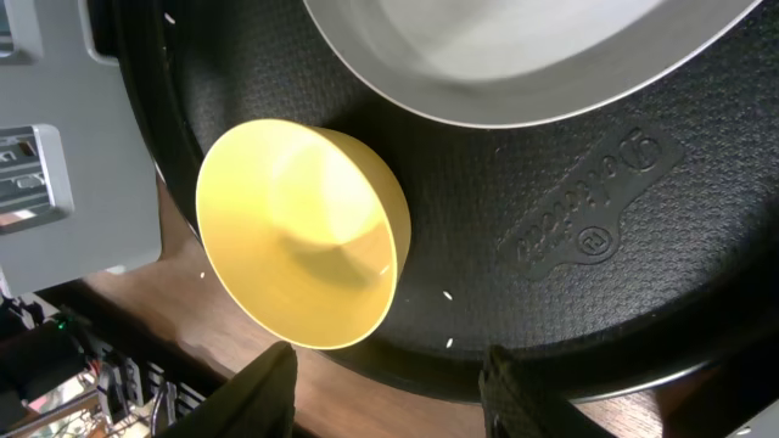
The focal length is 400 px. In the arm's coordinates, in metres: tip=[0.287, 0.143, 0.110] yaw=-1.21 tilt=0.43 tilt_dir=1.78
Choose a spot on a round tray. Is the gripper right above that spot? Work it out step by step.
Round tray: pixel (593, 217)
Going straight down, the gripper lands at: (487, 212)
Gap right in the image ~ 0.046 m
Gap up in the image ~ 0.006 m
Image right, in the arm's axes = (cos(yaw), sin(yaw)) = (cos(-1.21), sin(-1.21)) = (0.353, -0.936)
Image up, in the arm's axes = (-sin(yaw), cos(yaw)) = (0.936, 0.353)
Move = gap right * image right + gap up * image up = 0.046 * (0.353, -0.936) + 0.006 * (0.936, 0.353) = (0.022, -0.041) m
New position = tip + move = (0.287, 0.143) + (0.022, -0.041) = (0.309, 0.102) m
Distance to move = sqrt(0.022**2 + (-0.041)**2) = 0.047 m
Lined up (within 0.02 m)? 0.047 >= 0.02, so no
